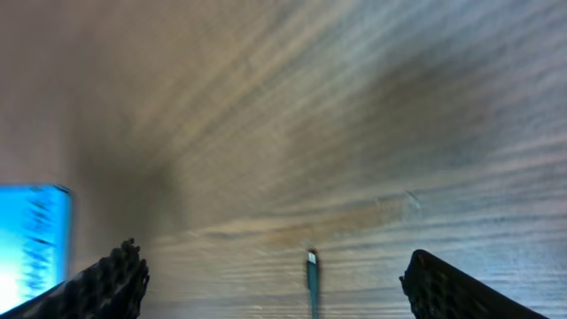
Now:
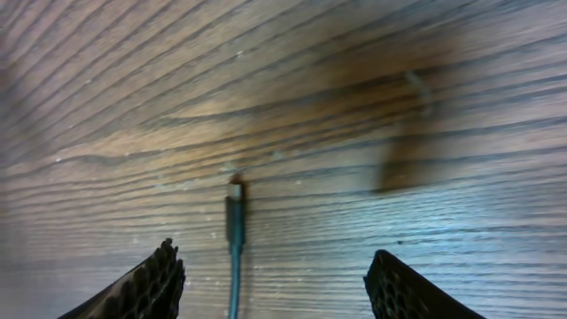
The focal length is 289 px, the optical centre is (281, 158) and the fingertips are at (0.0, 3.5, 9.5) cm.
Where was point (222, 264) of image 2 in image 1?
[302, 305]
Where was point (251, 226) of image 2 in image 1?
[321, 279]
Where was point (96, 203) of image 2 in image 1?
[216, 262]
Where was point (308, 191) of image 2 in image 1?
[356, 257]
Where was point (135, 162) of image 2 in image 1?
[245, 238]
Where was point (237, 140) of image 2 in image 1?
[311, 226]
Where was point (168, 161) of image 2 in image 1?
[267, 238]
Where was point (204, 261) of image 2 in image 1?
[289, 303]
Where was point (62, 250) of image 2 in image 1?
[187, 294]
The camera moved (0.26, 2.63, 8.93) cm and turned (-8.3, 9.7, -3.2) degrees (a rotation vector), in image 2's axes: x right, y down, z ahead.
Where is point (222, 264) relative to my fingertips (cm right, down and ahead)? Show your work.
In image 1: (302, 305)
Lens distortion: small
Corrected for the turn = (302, 305) rotated by (8.3, -9.7, 3.2) degrees = (246, 256)
Shift in x = 246 − 222 = 24 px
Pixels from centre = 246 − 281 = -35 px
Depth = (focal length × move right − pixels from centre × move ahead) ÷ shift = (289 × 0.26 − (-35) × 8.93) ÷ 24 = (75.14 − (-312.55)) ÷ 24 = 387.69 ÷ 24 = 16.2 cm
Right of the camera = (x − centre x) × depth ÷ focal length = (222 − 281) × 16.2 ÷ 289 = -3.3 cm
Down from the camera = (y − centre y) × depth ÷ focal length = (264 − 158) × 16.2 ÷ 289 = 5.9 cm
From the fingertips = (right, down, depth) − fingertips = (-3.3, 5.9, 16.2) − (0.0, 3.5, 9.5) = (-3.3, 2.4, 6.7) cm
If I closed now, would that point be between the fingertips? no
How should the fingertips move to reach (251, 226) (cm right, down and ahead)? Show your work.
In image 1: (321, 279)
Lens distortion: small
Corrected for the turn = (321, 279) rotated by (8.3, -9.7, 3.2) degrees = (266, 232)
Shift in x = 266 − 251 = 15 px
Pixels from centre = 266 − 281 = -15 px
Depth = (focal length × move right − pixels from centre × move ahead) ÷ shift = (289 × 0.26 − (-15) × 8.93) ÷ 15 = (75.14 − (-133.95)) ÷ 15 = 209.09 ÷ 15 = 13.9 cm
Right of the camera = (x − centre x) × depth ÷ focal length = (251 − 281) × 13.9 ÷ 289 = -1.4 cm
Down from the camera = (y − centre y) × depth ÷ focal length = (226 − 158) × 13.9 ÷ 289 = 3.3 cm
From the fingertips = (right, down, depth) − fingertips = (-1.4, 3.3, 13.9) − (0.0, 3.5, 9.5) = (-1.4, -0.2, 4.4) cm
If I closed now, would that point be between the fingertips? no
